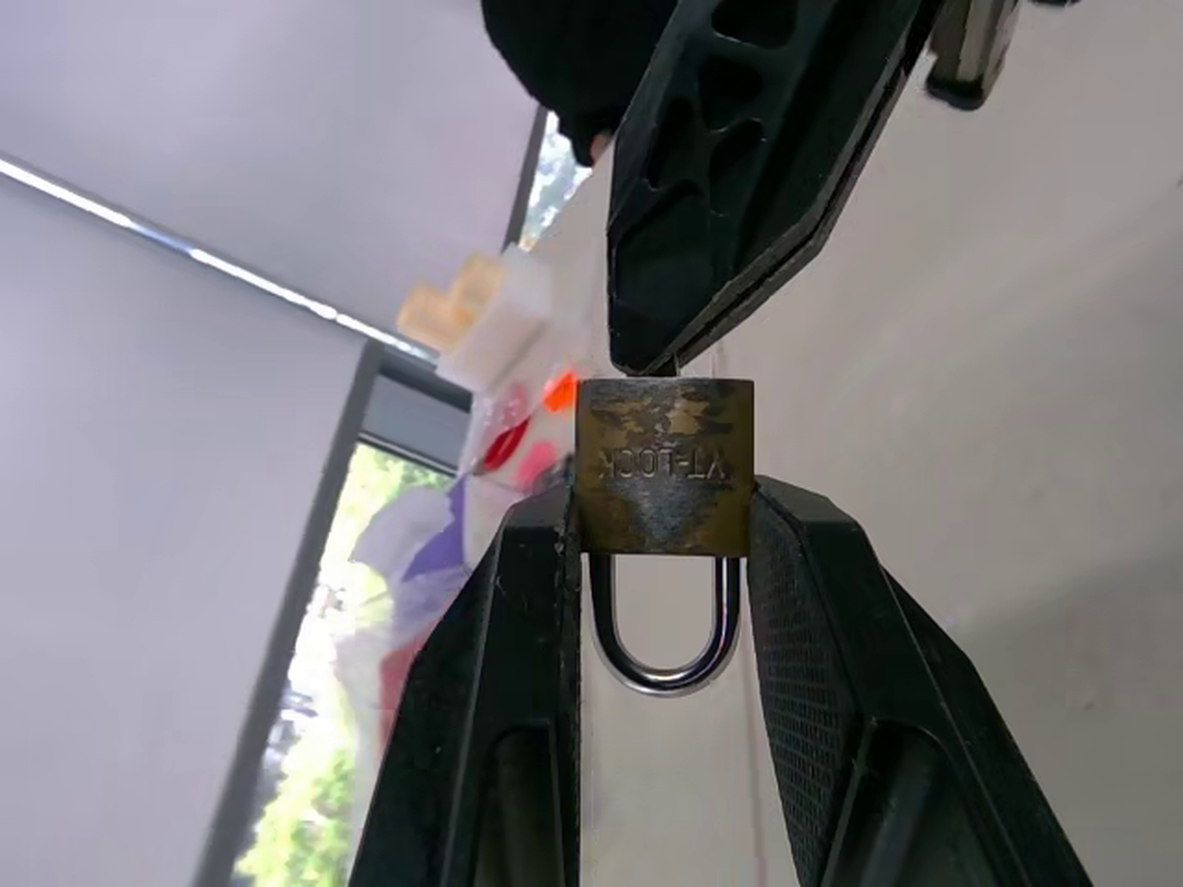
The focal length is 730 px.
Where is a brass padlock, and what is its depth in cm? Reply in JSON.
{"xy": [662, 444], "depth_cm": 9.9}
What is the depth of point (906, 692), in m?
0.060
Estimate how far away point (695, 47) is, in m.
0.084
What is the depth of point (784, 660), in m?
0.079
